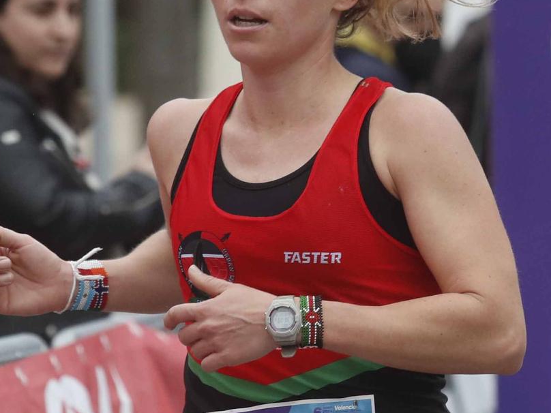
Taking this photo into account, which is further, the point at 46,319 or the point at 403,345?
the point at 46,319

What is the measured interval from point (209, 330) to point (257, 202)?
515 millimetres

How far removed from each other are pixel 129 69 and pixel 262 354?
40304 millimetres

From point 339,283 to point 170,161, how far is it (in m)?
0.68

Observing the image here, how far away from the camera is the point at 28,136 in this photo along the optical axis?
10.2 m

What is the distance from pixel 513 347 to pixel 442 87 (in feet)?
30.0

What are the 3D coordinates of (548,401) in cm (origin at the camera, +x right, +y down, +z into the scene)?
(69, 50, 977)

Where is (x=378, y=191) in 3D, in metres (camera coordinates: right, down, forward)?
(0.16, -0.02, 5.83)

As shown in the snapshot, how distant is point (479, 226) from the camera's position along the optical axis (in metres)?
5.78

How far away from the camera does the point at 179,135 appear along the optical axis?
6401mm

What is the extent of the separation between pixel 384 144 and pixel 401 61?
997 cm

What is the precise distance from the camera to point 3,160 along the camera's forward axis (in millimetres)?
9975

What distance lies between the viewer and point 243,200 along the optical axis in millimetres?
5915

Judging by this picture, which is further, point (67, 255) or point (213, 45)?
point (213, 45)

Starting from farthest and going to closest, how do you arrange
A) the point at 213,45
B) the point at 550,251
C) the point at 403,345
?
1. the point at 213,45
2. the point at 550,251
3. the point at 403,345

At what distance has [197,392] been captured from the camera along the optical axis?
6.18 meters

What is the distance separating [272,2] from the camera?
5.92m

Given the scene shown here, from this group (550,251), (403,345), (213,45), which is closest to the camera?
(403,345)

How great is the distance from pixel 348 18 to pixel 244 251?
68 cm

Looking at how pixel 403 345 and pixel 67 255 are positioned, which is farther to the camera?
pixel 67 255

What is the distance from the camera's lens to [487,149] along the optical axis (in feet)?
48.7

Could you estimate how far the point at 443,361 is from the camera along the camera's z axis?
5.70 meters

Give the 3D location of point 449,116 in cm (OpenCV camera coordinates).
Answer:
(27, -14, 588)
